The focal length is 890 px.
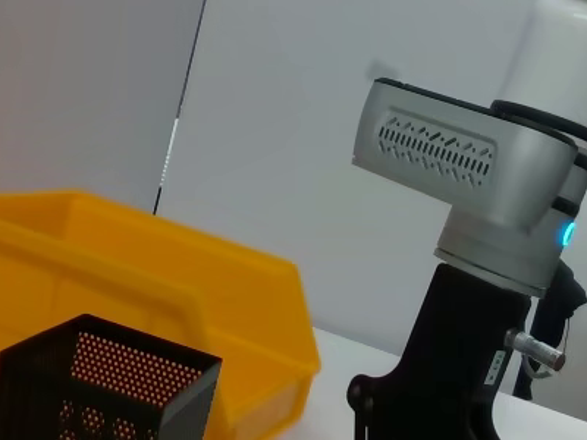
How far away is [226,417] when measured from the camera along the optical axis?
18.31 inches

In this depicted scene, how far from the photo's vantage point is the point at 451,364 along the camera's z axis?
450 mm

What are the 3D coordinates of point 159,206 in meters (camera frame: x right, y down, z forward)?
(-0.144, -0.015, 0.960)

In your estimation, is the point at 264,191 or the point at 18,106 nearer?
the point at 18,106

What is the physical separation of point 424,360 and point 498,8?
48.1cm

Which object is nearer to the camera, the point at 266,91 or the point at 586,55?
the point at 586,55

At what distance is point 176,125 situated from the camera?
37.26 inches

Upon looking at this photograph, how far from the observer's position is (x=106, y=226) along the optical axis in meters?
0.631

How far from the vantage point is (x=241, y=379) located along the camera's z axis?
1.938 feet

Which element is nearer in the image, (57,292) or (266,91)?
(57,292)

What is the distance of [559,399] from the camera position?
2.658 metres

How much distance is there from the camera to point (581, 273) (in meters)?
2.602

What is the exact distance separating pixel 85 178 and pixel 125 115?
0.248ft

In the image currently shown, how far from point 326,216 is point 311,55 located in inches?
6.47

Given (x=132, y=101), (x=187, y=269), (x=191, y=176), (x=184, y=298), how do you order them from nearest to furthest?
(x=184, y=298) → (x=187, y=269) → (x=132, y=101) → (x=191, y=176)

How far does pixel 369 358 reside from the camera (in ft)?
2.728

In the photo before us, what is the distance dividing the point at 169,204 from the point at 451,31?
1.134 feet

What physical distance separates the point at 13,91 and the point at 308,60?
32.8 cm

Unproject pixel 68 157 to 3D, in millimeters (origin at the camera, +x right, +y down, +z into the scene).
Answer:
(-192, -53, 764)

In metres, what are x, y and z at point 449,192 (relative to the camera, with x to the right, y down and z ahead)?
(0.076, -0.013, 0.432)

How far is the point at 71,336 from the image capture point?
41.2 cm

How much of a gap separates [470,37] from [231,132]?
0.861ft

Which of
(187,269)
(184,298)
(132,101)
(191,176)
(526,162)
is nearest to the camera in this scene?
(526,162)
